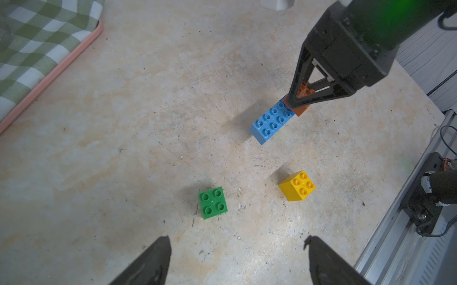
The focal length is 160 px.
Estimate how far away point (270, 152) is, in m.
0.286
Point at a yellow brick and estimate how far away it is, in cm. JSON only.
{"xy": [296, 185], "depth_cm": 23.5}
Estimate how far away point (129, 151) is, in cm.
23.0
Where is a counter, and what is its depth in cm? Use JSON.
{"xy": [148, 98], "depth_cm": 26.0}
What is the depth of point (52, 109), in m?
0.221
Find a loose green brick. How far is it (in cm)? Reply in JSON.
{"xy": [213, 202], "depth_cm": 20.1}
